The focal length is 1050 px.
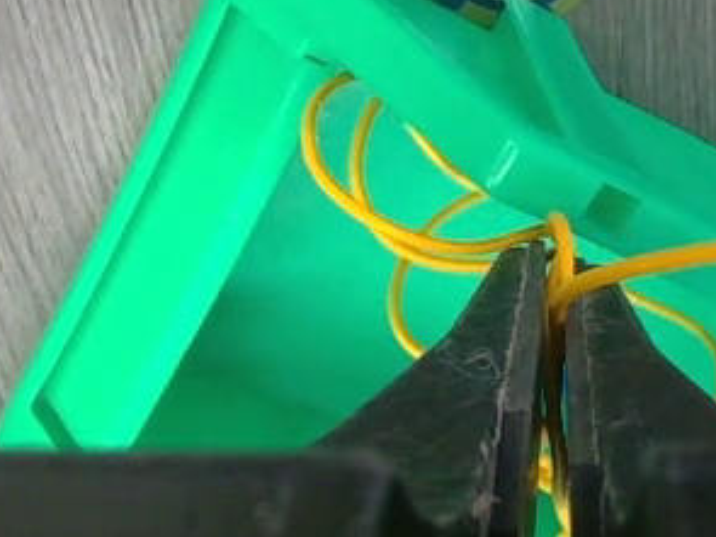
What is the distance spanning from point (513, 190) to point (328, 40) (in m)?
0.038

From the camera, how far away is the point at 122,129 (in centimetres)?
21.9

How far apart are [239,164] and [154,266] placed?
2.7 centimetres

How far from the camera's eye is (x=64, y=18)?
206 mm

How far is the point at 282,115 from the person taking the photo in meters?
0.170

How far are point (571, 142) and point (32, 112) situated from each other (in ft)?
0.383

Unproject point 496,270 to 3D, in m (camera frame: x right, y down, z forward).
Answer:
(0.018, 0.000, 0.135)

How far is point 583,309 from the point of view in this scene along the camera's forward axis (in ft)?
0.383

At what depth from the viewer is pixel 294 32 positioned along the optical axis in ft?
0.524

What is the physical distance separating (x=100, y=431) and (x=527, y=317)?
0.114 m

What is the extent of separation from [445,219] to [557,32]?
0.172 ft

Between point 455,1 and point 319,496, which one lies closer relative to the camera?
point 319,496

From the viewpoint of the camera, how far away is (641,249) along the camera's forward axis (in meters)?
0.145

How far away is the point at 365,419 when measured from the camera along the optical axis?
0.090 meters

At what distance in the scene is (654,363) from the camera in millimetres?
99

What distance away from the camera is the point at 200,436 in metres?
0.239

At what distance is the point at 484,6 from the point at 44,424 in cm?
11.3

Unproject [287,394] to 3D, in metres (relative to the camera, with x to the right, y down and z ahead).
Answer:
(-0.015, 0.029, 0.256)

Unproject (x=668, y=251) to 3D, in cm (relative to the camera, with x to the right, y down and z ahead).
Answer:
(4.0, -0.2, 13.2)
